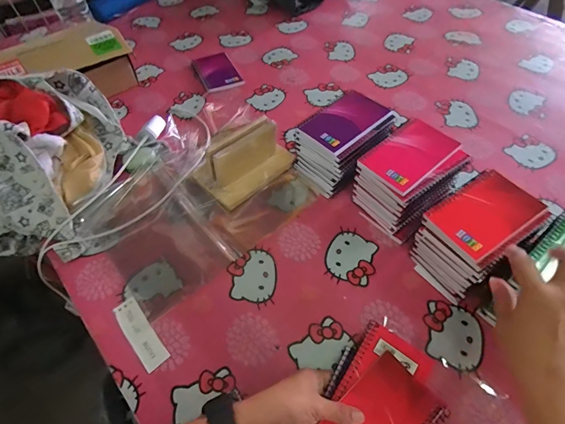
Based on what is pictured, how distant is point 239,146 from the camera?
1.848 feet

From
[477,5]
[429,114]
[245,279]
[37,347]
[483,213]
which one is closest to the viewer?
[483,213]

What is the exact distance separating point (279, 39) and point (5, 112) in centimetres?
60.5

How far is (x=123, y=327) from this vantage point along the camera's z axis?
18.80 inches

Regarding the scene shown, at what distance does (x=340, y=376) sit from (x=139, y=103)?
67.8 centimetres

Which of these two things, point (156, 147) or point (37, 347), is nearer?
point (156, 147)

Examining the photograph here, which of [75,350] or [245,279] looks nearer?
[245,279]

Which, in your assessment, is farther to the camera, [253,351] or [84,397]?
[84,397]

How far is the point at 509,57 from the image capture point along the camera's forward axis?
794mm

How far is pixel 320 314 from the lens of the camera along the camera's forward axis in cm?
47.5

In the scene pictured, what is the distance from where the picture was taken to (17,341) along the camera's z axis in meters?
1.252

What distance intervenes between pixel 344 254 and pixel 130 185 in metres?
0.375

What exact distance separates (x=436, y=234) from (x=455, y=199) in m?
0.053

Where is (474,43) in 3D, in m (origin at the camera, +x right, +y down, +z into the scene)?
(0.457, -0.401, 0.841)

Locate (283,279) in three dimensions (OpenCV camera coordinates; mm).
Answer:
(1, 97, 507)

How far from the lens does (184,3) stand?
100.6 cm

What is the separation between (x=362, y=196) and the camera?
54.4 cm

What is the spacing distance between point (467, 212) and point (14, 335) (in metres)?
1.484

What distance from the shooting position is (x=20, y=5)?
1.010 m

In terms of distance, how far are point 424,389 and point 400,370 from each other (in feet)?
0.101

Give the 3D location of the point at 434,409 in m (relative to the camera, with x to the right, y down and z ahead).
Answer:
(0.167, 0.216, 0.386)

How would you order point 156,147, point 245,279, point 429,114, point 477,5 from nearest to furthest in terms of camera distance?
point 245,279, point 156,147, point 429,114, point 477,5

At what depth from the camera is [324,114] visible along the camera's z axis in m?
0.540
